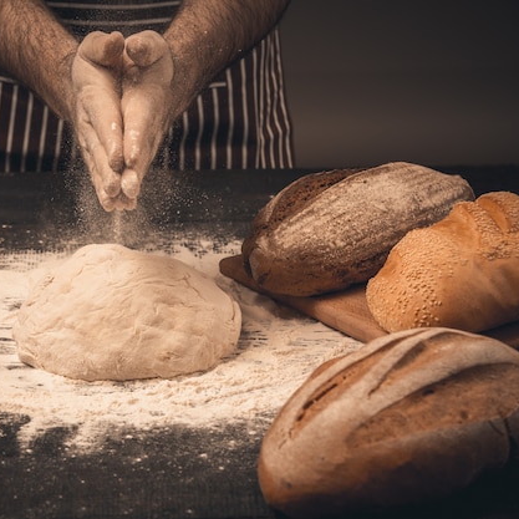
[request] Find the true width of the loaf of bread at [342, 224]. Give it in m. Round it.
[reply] Roughly 0.12 m.
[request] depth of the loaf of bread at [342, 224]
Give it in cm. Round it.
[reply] Roughly 138 cm.
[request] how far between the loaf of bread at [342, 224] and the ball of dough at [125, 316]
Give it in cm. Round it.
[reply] Roughly 25 cm.
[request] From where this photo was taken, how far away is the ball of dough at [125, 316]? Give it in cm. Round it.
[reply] Roughly 130 cm.
